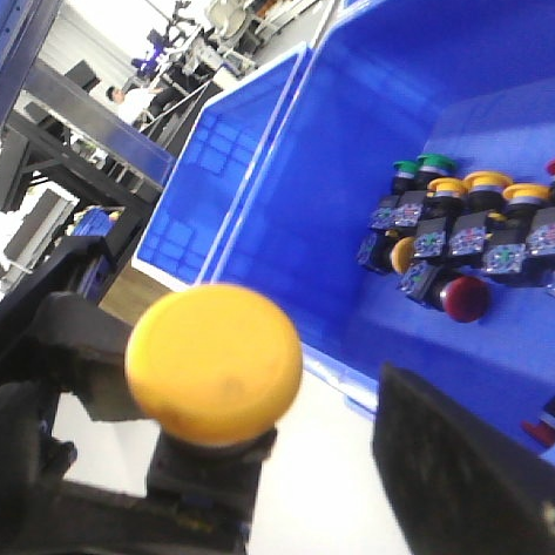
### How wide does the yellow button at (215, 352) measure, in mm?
roughly 37 mm

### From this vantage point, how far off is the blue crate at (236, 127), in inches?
Estimated at 40.4 in.

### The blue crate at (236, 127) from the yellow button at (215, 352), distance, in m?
I'd say 0.942 m.

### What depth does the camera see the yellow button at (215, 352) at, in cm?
Depth: 12.2 cm.

